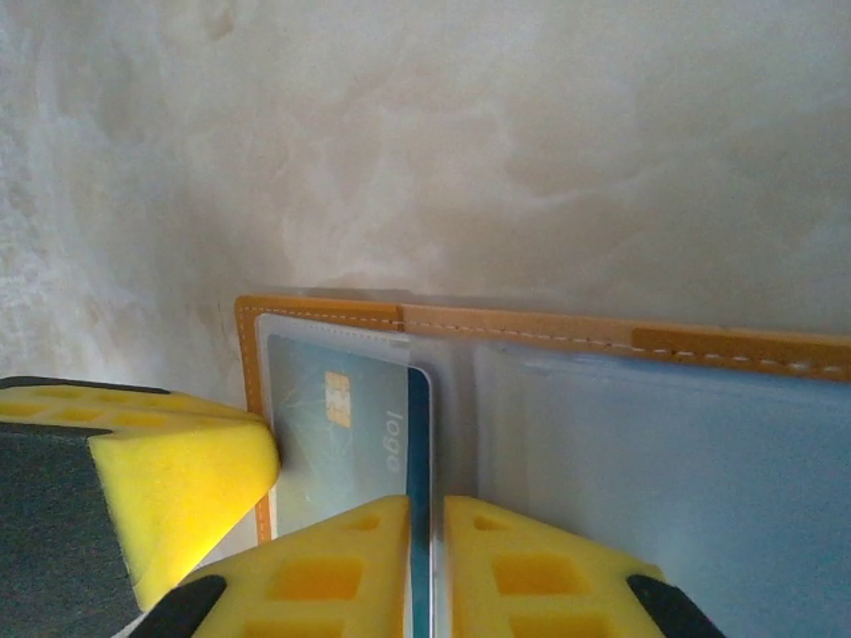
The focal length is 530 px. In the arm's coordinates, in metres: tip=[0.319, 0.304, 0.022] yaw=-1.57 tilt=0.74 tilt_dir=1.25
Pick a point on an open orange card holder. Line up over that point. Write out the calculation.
Open orange card holder: pixel (559, 328)
Going straight down, the gripper lands at: (445, 510)
Gap right in the image ≈ 0.018 m
Gap up in the image ≈ 0.037 m
Image right, in the arm's axes = (cos(yaw), sin(yaw)) = (cos(-1.57), sin(-1.57)) = (0.001, -1.000)
Image up, in the arm's axes = (-sin(yaw), cos(yaw)) = (1.000, 0.001)
Move = gap right · image right + gap up · image up = 0.018 · (0.001, -1.000) + 0.037 · (1.000, 0.001) = (0.037, -0.018) m
Target = tip + move = (0.319, 0.304) + (0.037, -0.018) = (0.356, 0.286) m
Length of the move = √(0.037² + (-0.018)²) = 0.041 m
Lined up to begin with (within 0.02 m)? 0.041 ≥ 0.02, so no
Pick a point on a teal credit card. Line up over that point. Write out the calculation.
Teal credit card: pixel (339, 445)
Going straight down, the gripper lands at: (445, 510)
Gap right in the image ≈ -0.028 m
Gap up in the image ≈ 0.004 m
Image right, in the arm's axes = (cos(yaw), sin(yaw)) = (cos(-1.57), sin(-1.57)) = (0.001, -1.000)
Image up, in the arm's axes = (-sin(yaw), cos(yaw)) = (1.000, 0.001)
Move = gap right · image right + gap up · image up = -0.028 · (0.001, -1.000) + 0.004 · (1.000, 0.001) = (0.004, 0.028) m
Target = tip + move = (0.319, 0.304) + (0.004, 0.028) = (0.323, 0.332) m
Length of the move = √(0.004² + 0.028²) = 0.028 m
Lined up to begin with (within 0.02 m)? 0.028 ≥ 0.02, so no
